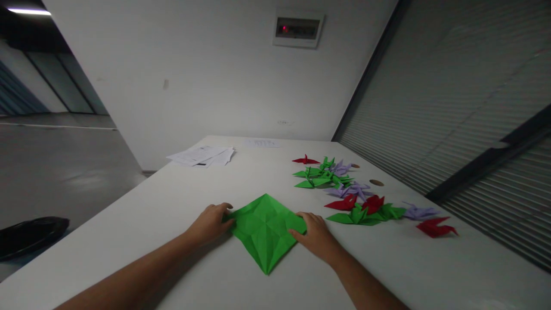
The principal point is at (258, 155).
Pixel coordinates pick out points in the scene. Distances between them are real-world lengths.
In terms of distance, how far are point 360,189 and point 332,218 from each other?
21.1 centimetres

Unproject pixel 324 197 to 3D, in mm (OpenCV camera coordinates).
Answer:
(261, 222, 542)

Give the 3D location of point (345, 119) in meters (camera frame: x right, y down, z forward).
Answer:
(0.717, -0.393, 1.138)

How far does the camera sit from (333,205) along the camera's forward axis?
1.554ft

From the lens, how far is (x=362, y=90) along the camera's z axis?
102.0cm

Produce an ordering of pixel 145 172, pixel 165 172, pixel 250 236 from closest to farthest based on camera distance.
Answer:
pixel 250 236, pixel 165 172, pixel 145 172

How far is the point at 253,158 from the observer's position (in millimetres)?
772

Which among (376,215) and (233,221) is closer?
(233,221)

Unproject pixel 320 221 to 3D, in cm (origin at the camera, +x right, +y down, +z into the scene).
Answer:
(16.4, 23.8, 36.8)

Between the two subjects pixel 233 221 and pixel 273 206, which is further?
pixel 273 206

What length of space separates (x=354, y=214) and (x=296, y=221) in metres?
0.188

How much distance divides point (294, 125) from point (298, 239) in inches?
42.32

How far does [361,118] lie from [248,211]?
1204 millimetres

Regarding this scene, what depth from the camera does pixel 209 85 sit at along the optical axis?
3.480 ft

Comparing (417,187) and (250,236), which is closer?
(250,236)

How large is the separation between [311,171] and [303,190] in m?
0.175

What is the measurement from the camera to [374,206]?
47.1 cm

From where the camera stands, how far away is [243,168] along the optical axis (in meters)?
0.697

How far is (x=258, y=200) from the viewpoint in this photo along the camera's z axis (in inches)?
18.83

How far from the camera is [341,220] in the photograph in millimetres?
431

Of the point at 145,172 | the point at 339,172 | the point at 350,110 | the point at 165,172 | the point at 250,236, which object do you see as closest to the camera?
the point at 250,236

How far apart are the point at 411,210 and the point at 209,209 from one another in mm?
662

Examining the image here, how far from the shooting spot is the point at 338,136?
1229 mm
